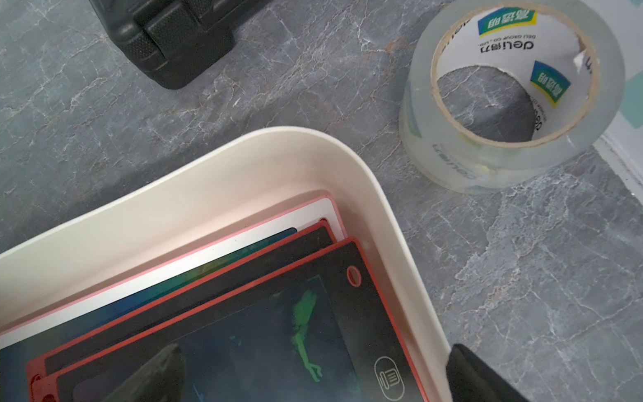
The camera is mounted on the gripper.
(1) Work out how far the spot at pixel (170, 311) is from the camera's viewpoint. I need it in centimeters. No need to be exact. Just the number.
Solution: 17
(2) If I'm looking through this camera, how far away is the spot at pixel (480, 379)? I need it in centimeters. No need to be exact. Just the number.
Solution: 8
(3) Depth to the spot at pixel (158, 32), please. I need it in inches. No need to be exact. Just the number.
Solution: 8
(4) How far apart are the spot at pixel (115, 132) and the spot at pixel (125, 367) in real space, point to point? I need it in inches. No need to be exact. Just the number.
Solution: 7
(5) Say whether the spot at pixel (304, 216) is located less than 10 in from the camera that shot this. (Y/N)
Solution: Y
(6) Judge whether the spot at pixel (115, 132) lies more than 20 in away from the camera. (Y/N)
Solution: N
